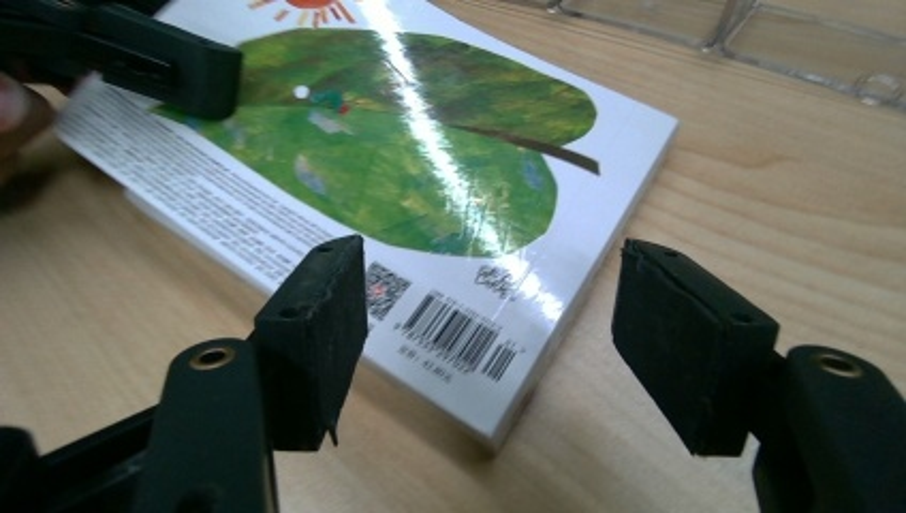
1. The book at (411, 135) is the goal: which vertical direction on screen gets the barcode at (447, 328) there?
up
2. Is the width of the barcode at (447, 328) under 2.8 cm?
yes
